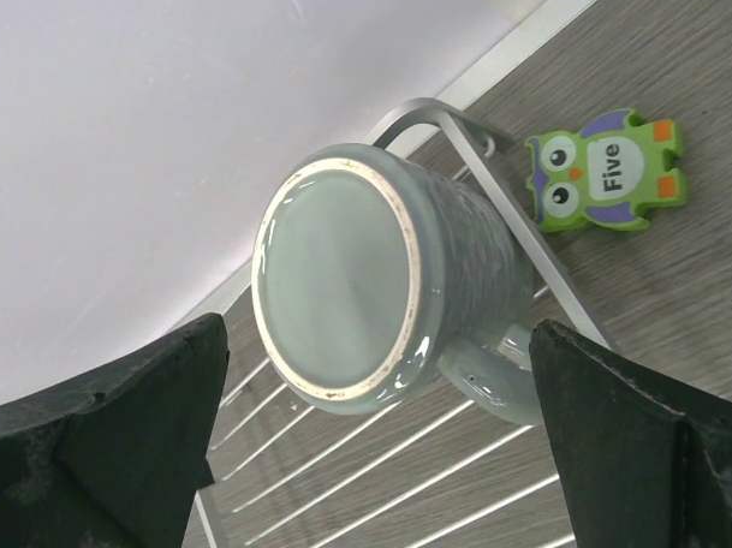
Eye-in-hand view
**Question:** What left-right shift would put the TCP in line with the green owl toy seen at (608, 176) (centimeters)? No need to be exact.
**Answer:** Right: 11cm.

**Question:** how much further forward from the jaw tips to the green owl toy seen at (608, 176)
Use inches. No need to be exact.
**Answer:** 4in.

